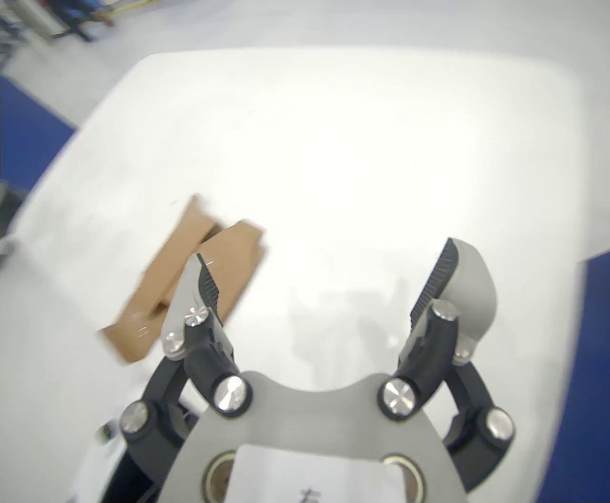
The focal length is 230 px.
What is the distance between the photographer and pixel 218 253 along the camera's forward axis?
0.29 meters

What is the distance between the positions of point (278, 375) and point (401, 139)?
325mm

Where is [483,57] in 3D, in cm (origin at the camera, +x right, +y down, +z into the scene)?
(25.7, -27.7, 33.0)

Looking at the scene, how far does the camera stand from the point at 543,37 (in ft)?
3.90

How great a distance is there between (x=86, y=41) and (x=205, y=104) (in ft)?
15.84

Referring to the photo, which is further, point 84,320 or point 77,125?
point 77,125

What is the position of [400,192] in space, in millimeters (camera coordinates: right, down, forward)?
(107, -59, 280)

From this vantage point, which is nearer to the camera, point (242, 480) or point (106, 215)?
point (242, 480)

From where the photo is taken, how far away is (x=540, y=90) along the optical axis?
0.29 m

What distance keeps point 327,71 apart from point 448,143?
25.0cm

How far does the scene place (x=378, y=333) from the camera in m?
0.23

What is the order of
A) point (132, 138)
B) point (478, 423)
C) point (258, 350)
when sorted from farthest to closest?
point (132, 138) > point (258, 350) > point (478, 423)

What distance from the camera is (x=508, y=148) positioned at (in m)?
0.27

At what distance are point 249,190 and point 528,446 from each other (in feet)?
1.31

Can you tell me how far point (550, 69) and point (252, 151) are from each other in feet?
1.47

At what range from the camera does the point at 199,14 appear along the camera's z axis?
7.427 feet

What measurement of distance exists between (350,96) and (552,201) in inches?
11.68

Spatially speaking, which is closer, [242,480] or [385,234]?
[242,480]

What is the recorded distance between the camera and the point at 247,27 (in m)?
1.89

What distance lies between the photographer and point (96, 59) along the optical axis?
2562 mm

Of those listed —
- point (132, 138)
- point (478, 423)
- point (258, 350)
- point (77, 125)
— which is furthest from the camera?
point (77, 125)

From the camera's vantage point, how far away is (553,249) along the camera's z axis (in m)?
0.22

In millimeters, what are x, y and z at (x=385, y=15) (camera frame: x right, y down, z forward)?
(506, -1578, 1533)
